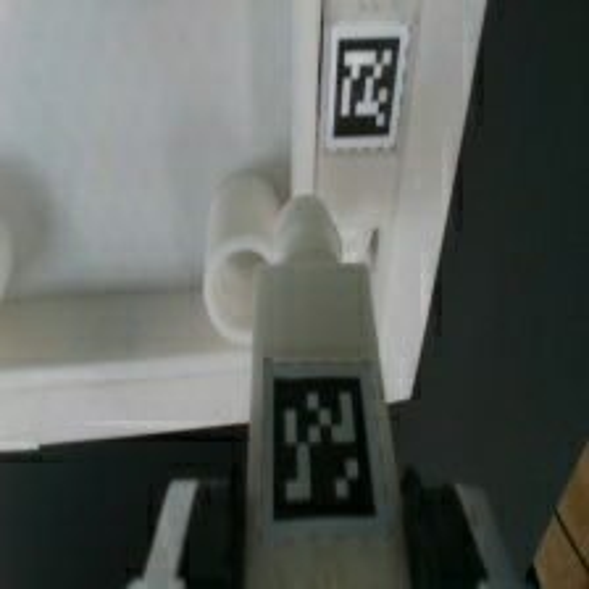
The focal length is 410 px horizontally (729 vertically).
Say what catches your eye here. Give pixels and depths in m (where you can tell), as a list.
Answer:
- leg (322, 395)
- corner socket (251, 243): 0.160 m

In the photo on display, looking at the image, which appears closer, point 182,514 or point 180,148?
point 182,514

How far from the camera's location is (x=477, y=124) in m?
0.181

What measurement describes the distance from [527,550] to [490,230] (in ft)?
0.697

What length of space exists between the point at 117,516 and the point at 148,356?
4.51 inches

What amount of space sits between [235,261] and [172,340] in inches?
1.34

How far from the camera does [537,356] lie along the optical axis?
24.6 centimetres

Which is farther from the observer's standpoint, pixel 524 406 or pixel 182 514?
pixel 524 406

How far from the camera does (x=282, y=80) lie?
16.0 centimetres

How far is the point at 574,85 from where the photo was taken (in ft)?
0.588

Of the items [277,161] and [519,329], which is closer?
[277,161]

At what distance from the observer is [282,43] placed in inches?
6.11

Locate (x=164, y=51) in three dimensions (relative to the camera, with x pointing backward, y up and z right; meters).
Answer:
(-0.152, 0.049, -0.049)

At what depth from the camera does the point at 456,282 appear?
0.710ft

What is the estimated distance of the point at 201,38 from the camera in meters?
0.152

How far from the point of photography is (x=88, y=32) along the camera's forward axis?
0.483 feet

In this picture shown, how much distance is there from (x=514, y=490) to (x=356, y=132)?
0.234 meters

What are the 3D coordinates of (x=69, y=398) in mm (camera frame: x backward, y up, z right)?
(-184, -27, -101)
